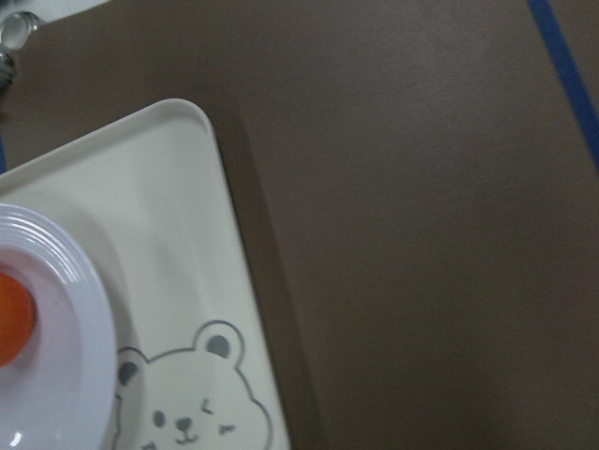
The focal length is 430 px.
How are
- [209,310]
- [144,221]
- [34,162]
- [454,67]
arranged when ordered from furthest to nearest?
[34,162], [144,221], [209,310], [454,67]

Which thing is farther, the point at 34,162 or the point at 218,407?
the point at 34,162

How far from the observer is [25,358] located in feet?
1.053

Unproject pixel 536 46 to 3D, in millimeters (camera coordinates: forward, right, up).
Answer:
(244, 133, 100)

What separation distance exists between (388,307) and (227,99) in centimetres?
17.4

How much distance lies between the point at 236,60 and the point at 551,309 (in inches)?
9.75

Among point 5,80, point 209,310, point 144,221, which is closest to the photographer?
point 209,310

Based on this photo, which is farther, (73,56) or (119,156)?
(73,56)

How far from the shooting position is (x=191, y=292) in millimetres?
287

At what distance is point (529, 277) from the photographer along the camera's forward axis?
0.758ft

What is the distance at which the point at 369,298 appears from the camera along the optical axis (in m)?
0.254

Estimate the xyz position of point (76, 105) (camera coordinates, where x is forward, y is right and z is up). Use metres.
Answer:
(0.337, -0.175, 0.092)

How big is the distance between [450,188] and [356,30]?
0.119 m

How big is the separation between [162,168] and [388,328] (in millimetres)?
188

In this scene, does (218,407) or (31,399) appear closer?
(218,407)

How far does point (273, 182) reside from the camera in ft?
0.921

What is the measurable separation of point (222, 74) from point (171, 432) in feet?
0.792

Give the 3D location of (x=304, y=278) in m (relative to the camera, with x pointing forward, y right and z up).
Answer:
(0.267, 0.002, -0.034)

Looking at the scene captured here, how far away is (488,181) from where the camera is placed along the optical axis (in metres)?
0.243

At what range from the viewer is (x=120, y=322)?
300mm

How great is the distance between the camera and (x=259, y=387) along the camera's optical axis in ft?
0.872

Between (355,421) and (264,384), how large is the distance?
0.058 m

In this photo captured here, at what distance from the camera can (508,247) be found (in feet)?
0.773
